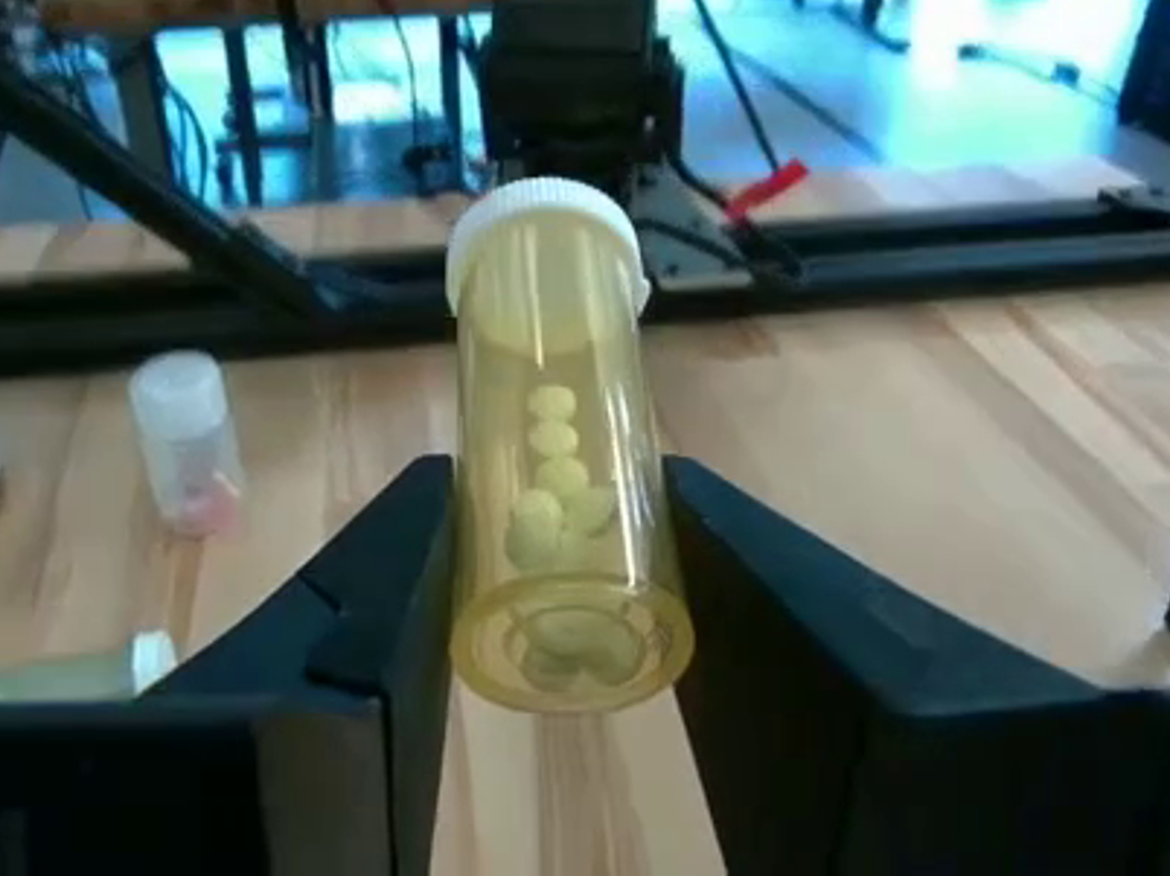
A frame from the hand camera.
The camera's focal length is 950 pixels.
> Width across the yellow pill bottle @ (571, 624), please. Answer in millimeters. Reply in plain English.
The real-world width of the yellow pill bottle @ (571, 624) is close to 20 mm.
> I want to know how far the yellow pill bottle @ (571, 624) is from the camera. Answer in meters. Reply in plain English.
Measured from the camera, the yellow pill bottle @ (571, 624) is 0.084 m away.
